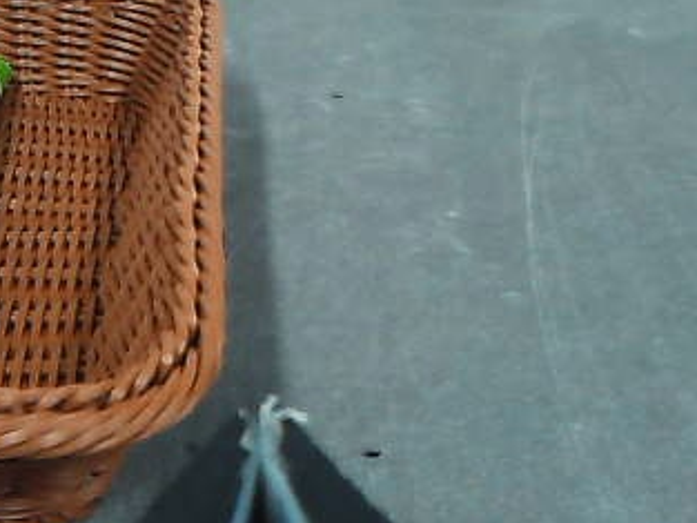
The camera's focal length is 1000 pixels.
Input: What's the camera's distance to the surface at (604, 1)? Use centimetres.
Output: In this image, the depth of the surface at (604, 1) is roughly 64 cm.
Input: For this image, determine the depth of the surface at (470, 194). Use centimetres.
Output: The range from the camera to the surface at (470, 194) is 42 cm.
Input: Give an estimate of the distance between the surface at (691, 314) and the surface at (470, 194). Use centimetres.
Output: The actual distance between the surface at (691, 314) and the surface at (470, 194) is close to 10 cm.
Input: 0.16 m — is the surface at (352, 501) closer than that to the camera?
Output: Yes
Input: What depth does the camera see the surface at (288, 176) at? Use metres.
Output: Along the camera's viewing axis, the surface at (288, 176) is 0.42 m out.
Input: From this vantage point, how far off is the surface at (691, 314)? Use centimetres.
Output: The z-distance from the camera to the surface at (691, 314) is 37 cm.
